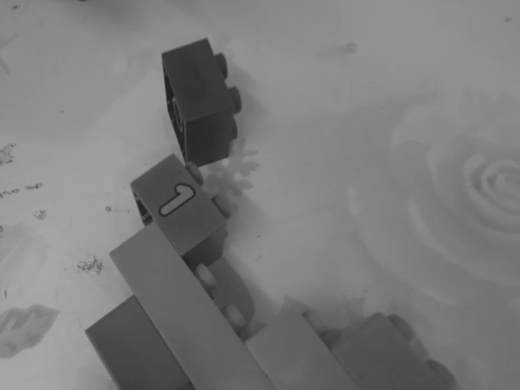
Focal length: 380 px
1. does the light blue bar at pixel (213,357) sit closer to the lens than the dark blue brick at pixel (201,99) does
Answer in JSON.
{"value": true}
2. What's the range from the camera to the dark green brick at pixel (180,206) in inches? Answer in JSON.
{"value_in": 5.1}
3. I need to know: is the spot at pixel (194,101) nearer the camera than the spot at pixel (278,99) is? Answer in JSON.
{"value": true}
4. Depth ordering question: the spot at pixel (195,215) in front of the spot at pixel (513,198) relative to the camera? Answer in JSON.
{"value": true}
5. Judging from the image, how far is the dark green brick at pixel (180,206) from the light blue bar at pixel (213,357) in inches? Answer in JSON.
{"value_in": 1.9}
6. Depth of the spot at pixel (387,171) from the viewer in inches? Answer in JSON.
{"value_in": 7.1}
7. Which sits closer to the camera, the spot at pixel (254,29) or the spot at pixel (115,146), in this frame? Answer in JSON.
{"value": "spot at pixel (115,146)"}
